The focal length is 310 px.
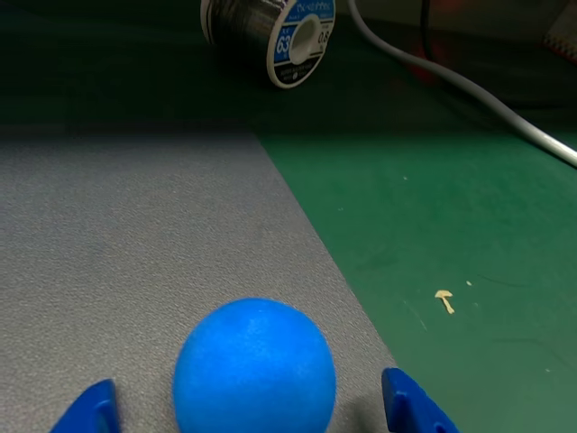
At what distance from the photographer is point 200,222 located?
5.54 inches

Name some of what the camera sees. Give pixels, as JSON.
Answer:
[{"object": "blue ball", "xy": [254, 370]}, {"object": "grey cord", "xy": [469, 90]}, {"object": "solder spool", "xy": [280, 37]}, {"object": "green table", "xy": [451, 253]}]
